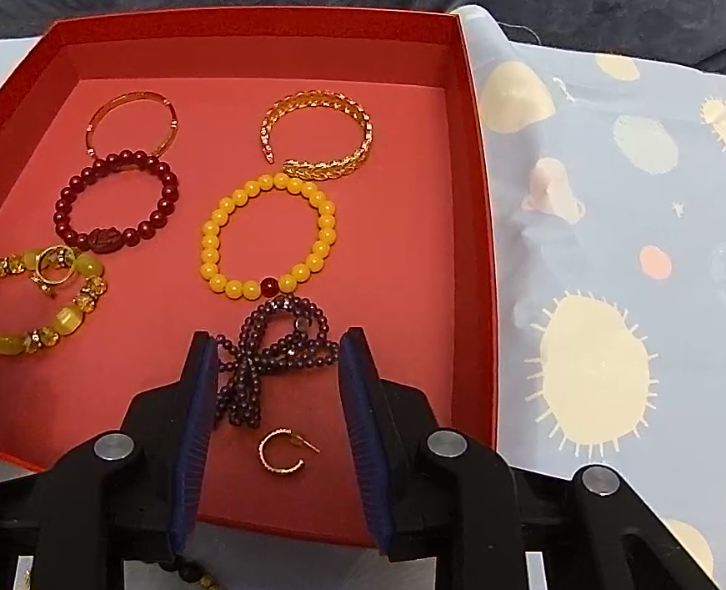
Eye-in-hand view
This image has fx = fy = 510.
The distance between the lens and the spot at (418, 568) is 16cm.
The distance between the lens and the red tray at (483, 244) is 17cm.
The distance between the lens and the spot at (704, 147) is 27cm.
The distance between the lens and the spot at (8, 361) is 18cm.
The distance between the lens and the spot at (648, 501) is 17cm.
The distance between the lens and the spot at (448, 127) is 26cm.
